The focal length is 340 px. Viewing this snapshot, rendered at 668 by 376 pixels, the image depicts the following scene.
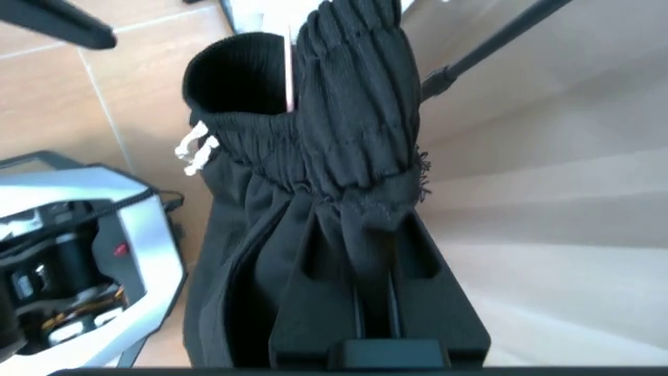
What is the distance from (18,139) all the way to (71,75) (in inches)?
9.72

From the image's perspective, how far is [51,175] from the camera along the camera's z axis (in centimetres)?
81.9

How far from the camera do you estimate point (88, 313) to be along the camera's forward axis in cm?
87.9

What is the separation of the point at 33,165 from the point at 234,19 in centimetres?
78.3

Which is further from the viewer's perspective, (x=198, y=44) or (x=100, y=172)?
(x=198, y=44)

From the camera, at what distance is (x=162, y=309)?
2.819 ft

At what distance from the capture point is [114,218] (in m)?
0.845

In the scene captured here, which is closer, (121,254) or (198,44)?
(121,254)

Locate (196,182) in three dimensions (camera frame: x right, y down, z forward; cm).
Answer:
(-45.6, -2.0, 114.4)

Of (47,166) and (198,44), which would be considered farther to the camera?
(198,44)

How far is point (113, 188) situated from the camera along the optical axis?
0.849 metres

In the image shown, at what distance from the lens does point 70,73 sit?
1053 mm

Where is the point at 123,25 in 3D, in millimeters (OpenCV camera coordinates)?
(-692, -544, 1110)

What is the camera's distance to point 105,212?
0.837 meters

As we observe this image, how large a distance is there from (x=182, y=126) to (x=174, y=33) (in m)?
0.331

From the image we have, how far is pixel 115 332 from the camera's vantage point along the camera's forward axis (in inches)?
32.71

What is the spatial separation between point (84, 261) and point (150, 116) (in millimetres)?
503

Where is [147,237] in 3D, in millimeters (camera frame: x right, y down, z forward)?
(-472, 127, 863)

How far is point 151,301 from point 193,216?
340 mm

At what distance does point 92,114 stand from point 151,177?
0.874 ft

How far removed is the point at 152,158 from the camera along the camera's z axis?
3.627 ft
